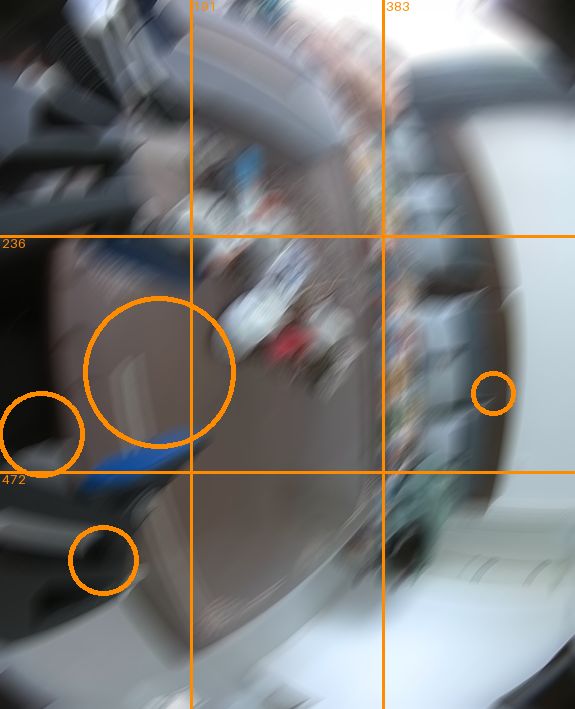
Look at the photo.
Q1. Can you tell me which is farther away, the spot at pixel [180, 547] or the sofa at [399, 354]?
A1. The sofa at [399, 354]

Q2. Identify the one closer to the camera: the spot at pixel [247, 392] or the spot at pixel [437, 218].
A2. The spot at pixel [247, 392]

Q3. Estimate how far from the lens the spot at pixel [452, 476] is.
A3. Approximately 115.0 cm

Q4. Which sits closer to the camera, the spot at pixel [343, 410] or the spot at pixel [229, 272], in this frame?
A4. The spot at pixel [229, 272]

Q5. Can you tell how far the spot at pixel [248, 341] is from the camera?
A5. Approximately 31.4 cm

